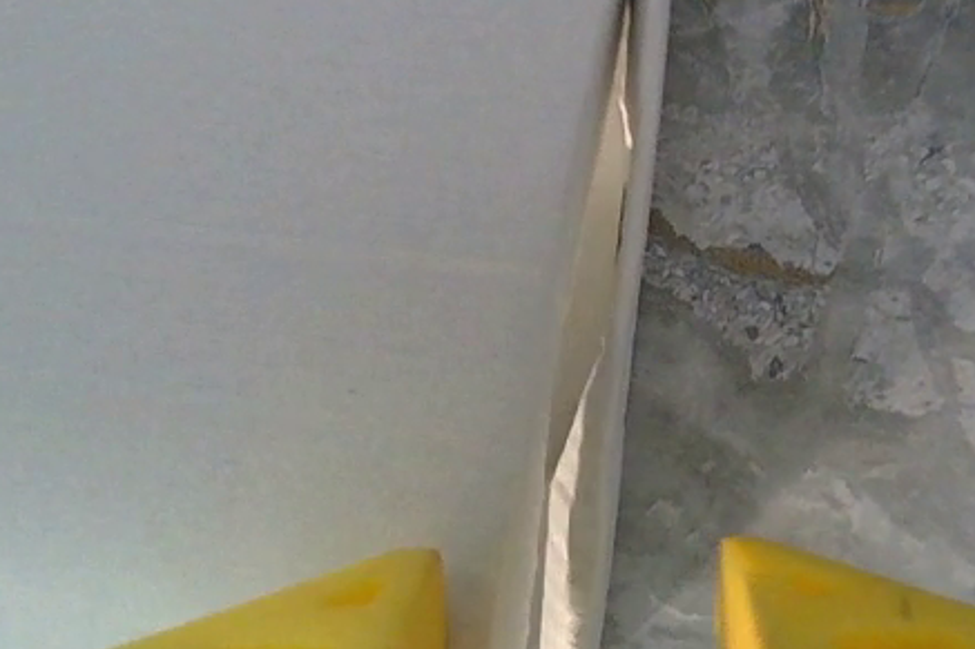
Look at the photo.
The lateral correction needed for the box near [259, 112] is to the left.
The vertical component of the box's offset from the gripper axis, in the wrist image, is 3.6 cm up.
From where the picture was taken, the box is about 13.1 cm away.
